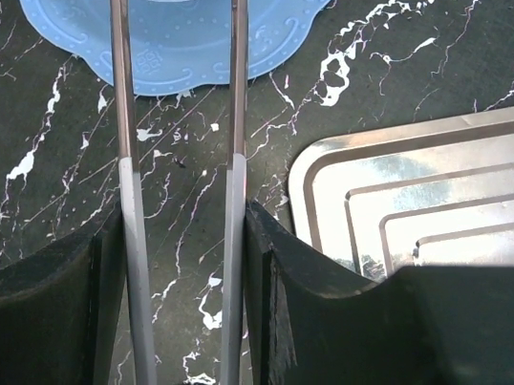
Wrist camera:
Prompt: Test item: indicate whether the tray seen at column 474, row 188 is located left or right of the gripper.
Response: It's right for the tray seen at column 474, row 188.

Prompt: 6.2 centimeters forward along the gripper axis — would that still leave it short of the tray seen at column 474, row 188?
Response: yes

